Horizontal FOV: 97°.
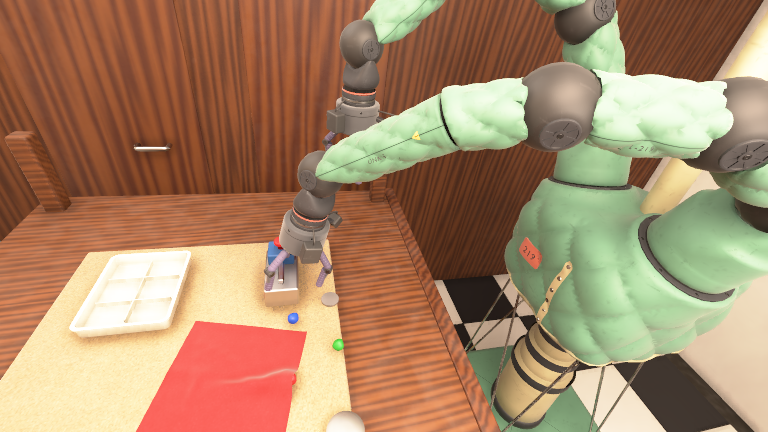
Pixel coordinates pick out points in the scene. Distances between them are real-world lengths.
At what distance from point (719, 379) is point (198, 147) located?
7.449ft

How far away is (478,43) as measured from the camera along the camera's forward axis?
114.1cm

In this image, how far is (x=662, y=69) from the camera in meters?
1.352

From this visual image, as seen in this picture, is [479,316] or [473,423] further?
[479,316]

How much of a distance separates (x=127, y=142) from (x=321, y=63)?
26.16 inches

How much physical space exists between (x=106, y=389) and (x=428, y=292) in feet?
2.036

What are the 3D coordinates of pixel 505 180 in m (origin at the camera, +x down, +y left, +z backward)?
(-0.158, -0.540, -1.516)

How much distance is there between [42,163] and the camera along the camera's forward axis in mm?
840

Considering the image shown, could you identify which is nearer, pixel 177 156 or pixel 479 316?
pixel 177 156

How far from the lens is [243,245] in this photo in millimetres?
860

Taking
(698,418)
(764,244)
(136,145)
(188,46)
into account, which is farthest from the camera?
(698,418)

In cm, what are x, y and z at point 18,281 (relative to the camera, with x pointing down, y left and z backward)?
(13.8, 76.9, -71.8)

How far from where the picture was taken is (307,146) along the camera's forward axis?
1.218 metres

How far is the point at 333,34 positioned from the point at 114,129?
2.410ft

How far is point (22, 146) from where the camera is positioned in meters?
0.799

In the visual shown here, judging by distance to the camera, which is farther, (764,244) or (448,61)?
(448,61)

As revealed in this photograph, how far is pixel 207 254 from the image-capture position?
2.695ft

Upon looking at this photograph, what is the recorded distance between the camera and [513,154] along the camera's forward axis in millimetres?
1442

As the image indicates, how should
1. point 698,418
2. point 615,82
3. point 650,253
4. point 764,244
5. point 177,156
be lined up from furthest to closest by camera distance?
point 698,418, point 177,156, point 650,253, point 764,244, point 615,82

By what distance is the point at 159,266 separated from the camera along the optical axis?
0.771 meters

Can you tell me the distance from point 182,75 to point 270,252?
26.13 inches

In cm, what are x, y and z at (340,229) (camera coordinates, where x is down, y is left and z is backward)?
(3.9, 12.5, -97.7)

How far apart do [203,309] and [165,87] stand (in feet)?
2.341
